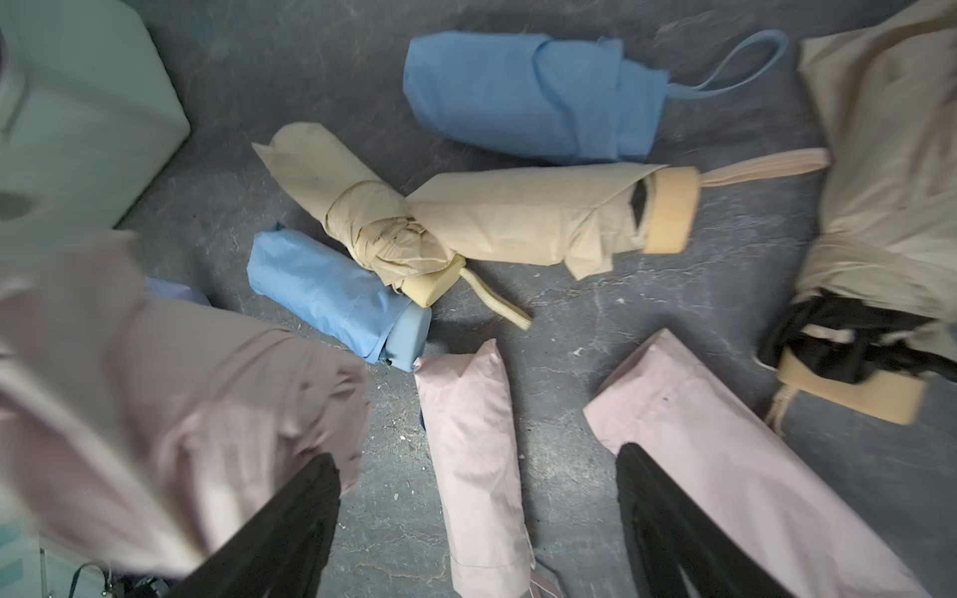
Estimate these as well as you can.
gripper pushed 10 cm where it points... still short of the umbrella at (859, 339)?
no
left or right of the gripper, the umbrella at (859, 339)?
right
